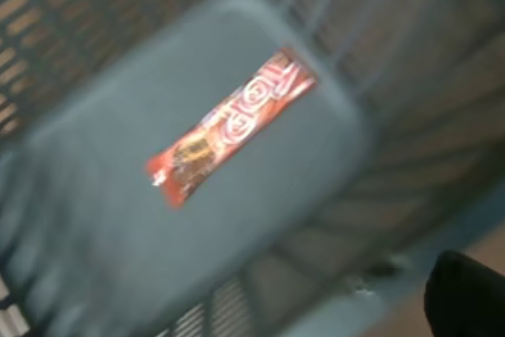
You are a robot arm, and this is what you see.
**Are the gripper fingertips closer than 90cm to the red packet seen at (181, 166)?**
Yes

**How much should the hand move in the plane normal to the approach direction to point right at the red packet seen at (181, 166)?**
Left 0.6cm, down 18.4cm

